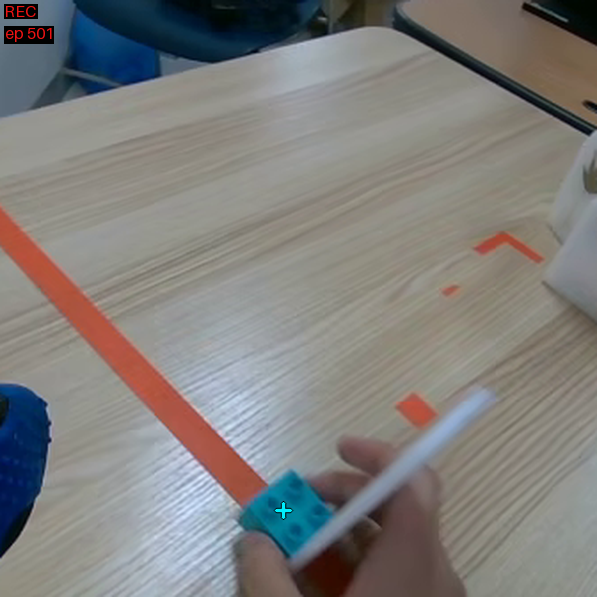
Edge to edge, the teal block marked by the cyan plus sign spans 30 mm.
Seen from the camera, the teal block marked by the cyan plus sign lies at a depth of 321 mm.
